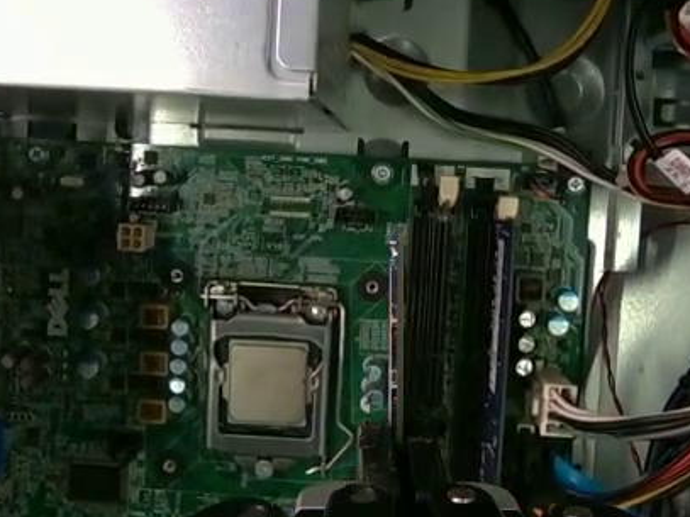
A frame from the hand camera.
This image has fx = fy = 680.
Input: Where should a robot be, right or left of the motherboard located at <192, 322>, to pull it away from the side edge of the picture it's nearest? Format: JSON
Output: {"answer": "right"}
Input: With pixel x increasing to the right, is the image centre's x minus the motherboard located at <192, 322>'s x-coordinate positive or negative? Format: JSON
Output: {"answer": "positive"}
